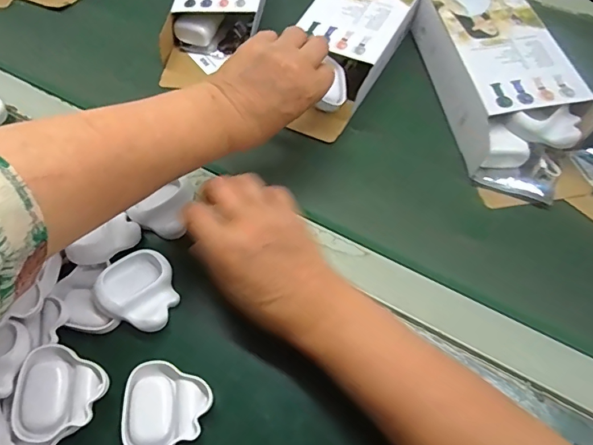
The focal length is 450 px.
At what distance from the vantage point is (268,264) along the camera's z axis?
12.06 inches

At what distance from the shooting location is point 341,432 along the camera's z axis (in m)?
0.31

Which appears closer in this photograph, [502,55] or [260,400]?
[260,400]

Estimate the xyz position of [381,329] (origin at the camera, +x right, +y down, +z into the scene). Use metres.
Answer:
(0.054, 0.069, 0.290)

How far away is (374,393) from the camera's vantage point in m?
0.28

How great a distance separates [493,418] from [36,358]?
0.31 meters

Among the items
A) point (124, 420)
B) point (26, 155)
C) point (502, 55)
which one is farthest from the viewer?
point (502, 55)

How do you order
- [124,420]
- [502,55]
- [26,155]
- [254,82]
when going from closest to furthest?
[26,155] → [124,420] → [254,82] → [502,55]

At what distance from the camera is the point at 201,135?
1.062 feet

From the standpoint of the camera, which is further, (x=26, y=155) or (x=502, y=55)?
(x=502, y=55)

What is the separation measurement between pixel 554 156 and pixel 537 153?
1.8 cm

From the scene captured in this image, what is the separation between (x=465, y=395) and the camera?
0.867ft

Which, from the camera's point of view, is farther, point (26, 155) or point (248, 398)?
point (248, 398)

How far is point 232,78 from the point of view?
353 millimetres

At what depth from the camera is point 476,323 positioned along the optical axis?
1.164 feet

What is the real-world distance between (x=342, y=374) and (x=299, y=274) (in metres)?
0.07

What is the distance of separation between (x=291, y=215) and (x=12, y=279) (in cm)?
17.9

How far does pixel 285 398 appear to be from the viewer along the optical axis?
32.5cm

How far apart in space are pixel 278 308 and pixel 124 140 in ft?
0.49

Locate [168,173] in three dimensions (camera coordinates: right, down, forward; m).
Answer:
(-0.093, -0.036, 0.321)

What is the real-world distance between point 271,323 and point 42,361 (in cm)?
17.3

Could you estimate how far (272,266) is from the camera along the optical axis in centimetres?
30.6

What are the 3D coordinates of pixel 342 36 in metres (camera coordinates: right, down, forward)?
(0.045, -0.185, 0.451)
